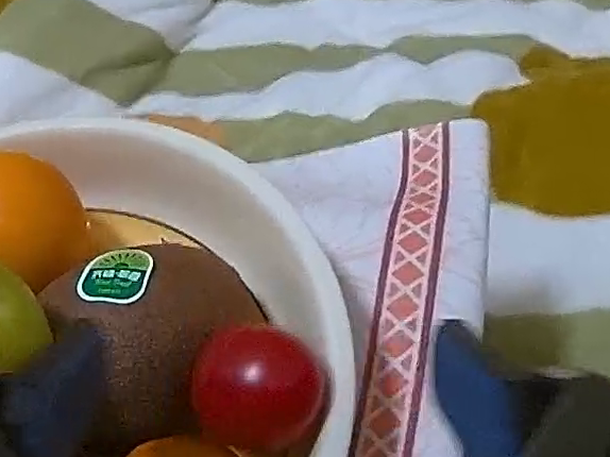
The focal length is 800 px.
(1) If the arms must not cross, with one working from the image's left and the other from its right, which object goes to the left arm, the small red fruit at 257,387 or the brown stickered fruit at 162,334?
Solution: the brown stickered fruit
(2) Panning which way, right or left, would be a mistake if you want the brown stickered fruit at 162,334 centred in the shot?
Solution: right
